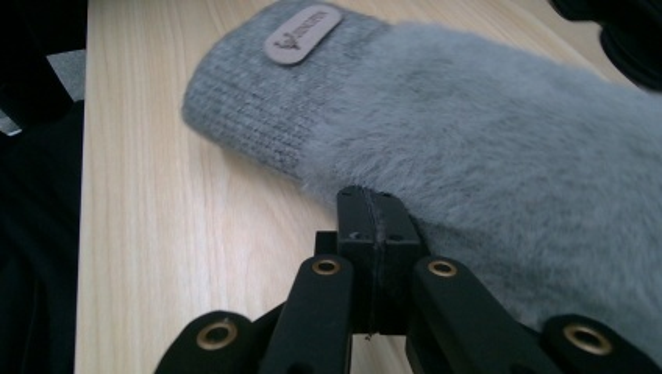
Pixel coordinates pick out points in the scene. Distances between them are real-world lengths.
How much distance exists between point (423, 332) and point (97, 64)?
0.759ft

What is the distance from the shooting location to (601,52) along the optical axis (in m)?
0.14

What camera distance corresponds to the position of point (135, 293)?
0.410 feet

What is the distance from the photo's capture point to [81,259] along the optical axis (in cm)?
13.6

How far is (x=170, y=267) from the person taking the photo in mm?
128

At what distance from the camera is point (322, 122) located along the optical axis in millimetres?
118

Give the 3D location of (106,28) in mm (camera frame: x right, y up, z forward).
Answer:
(-146, 103, 220)

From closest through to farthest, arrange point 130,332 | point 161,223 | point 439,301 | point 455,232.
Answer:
1. point 439,301
2. point 455,232
3. point 130,332
4. point 161,223

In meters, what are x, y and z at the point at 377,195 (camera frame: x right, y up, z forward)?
(0.012, -0.002, 0.089)

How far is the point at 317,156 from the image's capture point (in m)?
0.10

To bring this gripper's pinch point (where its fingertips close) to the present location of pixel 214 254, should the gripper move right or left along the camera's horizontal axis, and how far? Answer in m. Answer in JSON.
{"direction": "left", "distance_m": 0.052}

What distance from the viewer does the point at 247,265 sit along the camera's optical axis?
0.12 m

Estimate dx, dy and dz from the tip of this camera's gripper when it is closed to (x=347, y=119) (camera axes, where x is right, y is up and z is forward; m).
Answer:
(-0.003, 0.029, 0.003)

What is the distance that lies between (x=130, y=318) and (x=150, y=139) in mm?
84

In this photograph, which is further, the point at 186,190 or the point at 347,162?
the point at 186,190

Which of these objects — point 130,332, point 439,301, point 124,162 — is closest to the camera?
point 439,301

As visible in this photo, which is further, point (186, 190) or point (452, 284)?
point (186, 190)

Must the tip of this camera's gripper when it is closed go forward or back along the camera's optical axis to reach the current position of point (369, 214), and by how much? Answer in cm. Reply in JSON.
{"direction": "back", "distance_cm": 3.1}

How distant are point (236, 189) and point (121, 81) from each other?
0.11 metres

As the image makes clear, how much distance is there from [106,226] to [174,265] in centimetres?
4.0

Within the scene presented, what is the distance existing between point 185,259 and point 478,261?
103 millimetres

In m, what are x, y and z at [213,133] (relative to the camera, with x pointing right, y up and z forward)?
(-0.046, 0.021, 0.133)

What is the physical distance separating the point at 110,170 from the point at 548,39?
0.21m

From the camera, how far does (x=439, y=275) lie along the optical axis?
6.5cm

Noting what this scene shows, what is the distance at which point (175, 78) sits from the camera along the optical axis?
18.3 cm

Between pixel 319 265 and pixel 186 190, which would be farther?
pixel 186 190

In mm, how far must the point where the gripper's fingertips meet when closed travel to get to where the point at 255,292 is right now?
46
